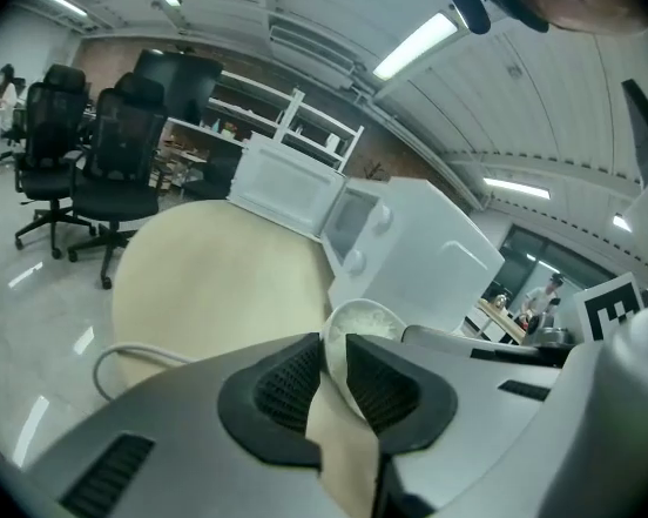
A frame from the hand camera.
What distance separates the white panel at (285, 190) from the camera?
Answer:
The photo places the white panel at (285, 190) at a depth of 0.56 m.
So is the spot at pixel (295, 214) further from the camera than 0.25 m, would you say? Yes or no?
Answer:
Yes.
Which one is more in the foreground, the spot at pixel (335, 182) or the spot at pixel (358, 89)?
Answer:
Between the spot at pixel (335, 182) and the spot at pixel (358, 89), the one closer to the camera is the spot at pixel (335, 182).
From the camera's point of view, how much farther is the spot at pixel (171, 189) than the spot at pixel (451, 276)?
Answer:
Behind the spot at pixel (451, 276), at a greater camera distance, sits the spot at pixel (171, 189), by 1.80 m.
